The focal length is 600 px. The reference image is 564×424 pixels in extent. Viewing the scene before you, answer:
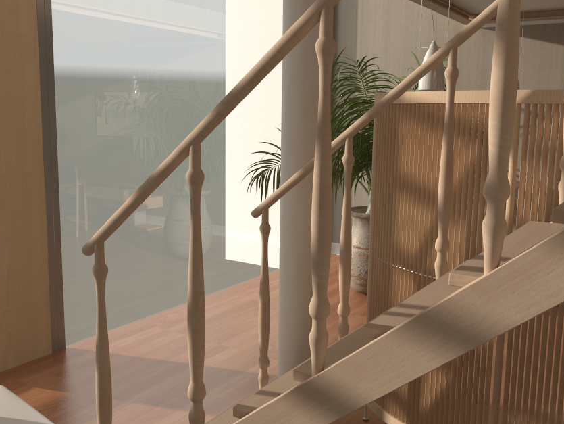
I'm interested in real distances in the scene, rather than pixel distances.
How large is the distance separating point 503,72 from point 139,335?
3.54 m

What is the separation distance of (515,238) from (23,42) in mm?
2988

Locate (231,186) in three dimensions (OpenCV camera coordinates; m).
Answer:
(-0.44, -0.22, 5.24)

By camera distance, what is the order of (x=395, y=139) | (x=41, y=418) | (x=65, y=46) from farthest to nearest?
(x=65, y=46), (x=395, y=139), (x=41, y=418)

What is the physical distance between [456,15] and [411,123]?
301 cm

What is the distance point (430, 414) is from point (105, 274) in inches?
60.5

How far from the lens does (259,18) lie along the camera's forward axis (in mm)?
5327

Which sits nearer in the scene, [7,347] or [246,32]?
[7,347]

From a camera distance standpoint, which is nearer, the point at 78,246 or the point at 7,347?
the point at 7,347

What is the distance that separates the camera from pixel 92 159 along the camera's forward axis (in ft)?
13.1

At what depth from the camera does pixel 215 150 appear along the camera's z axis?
198 inches

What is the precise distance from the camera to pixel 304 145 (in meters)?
2.88

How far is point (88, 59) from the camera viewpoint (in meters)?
3.90

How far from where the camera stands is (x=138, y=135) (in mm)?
4312

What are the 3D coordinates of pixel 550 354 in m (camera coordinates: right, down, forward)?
(1.02, 0.54, 2.24)

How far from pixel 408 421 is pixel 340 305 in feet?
2.18

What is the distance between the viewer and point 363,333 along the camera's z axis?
192cm

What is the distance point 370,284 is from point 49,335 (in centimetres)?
216

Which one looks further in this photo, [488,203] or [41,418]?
[41,418]

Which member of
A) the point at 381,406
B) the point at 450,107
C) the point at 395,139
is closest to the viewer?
the point at 450,107

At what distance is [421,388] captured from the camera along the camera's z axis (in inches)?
104

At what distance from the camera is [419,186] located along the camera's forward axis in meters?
2.55

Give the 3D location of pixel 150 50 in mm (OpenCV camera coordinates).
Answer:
(-939, -1159, 4320)
